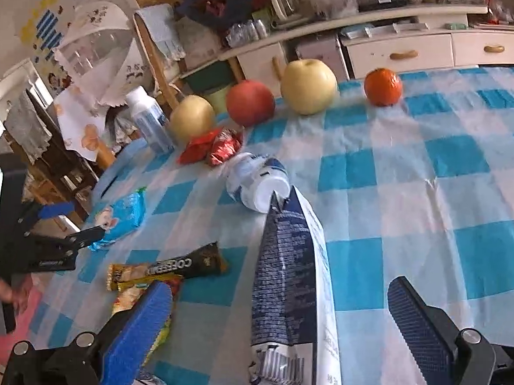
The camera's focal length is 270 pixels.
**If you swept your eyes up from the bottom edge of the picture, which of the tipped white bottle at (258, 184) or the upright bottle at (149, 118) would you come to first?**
the tipped white bottle

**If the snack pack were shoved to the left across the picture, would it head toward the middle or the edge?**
the edge

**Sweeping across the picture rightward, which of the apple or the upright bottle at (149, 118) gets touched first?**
the upright bottle

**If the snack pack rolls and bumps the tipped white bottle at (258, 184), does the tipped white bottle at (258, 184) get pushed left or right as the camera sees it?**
right

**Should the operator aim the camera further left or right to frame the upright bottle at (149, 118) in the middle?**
left

